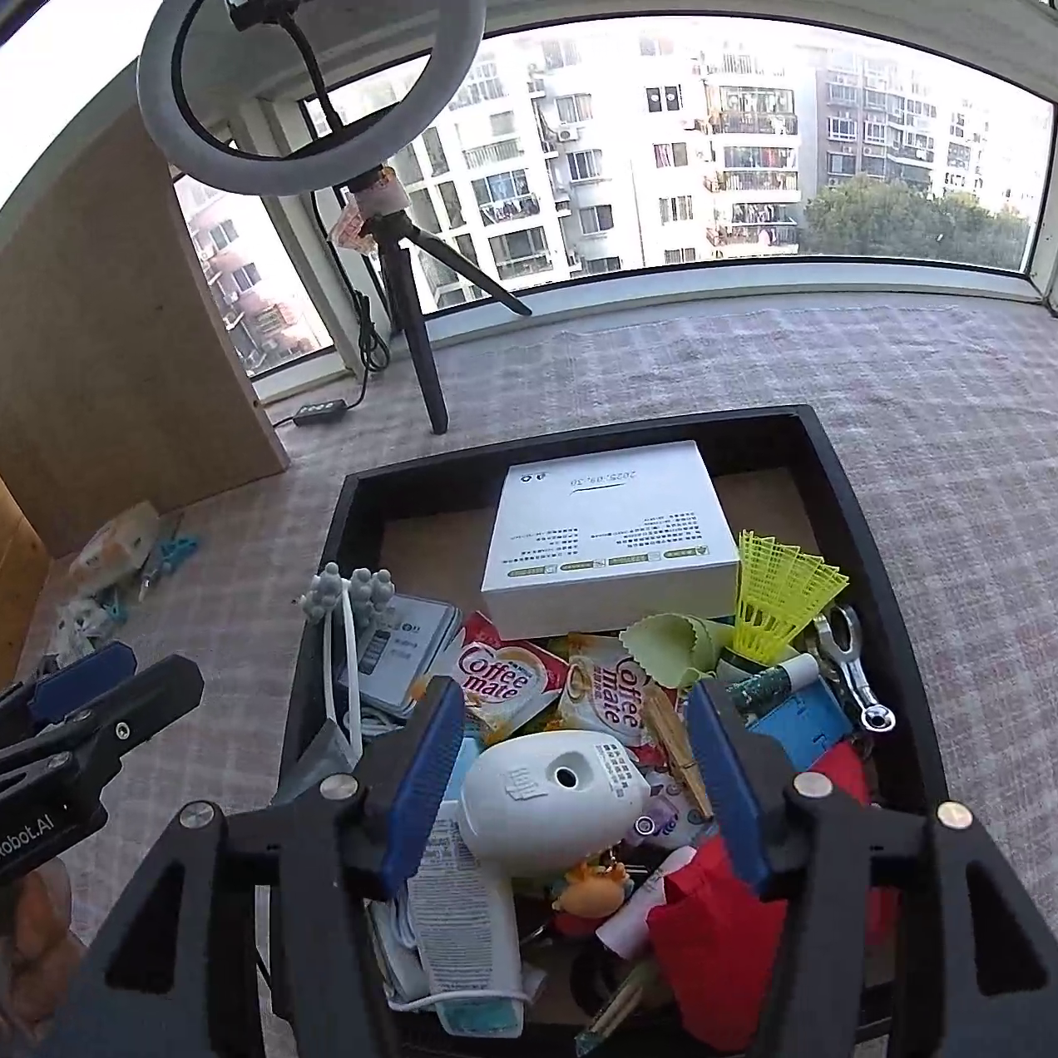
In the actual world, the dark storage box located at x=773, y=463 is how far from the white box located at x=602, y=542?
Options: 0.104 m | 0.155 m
0.155 m
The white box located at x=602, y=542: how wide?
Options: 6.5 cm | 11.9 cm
11.9 cm
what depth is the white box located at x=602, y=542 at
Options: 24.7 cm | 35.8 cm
24.7 cm
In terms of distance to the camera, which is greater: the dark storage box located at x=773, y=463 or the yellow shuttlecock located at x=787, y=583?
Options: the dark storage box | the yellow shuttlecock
the dark storage box
